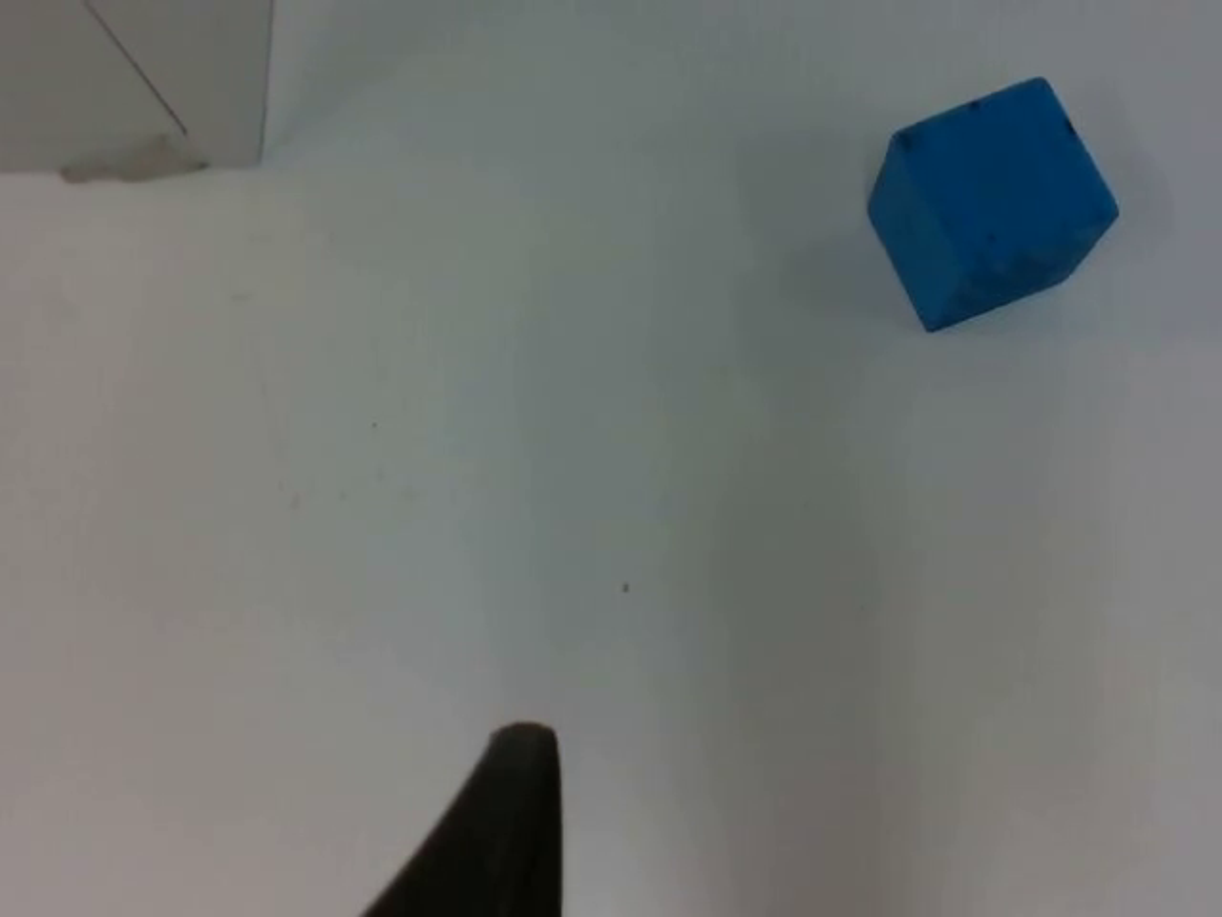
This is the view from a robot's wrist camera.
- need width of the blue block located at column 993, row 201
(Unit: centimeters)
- 6.8 cm.
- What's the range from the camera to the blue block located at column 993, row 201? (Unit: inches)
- 13.4 in.
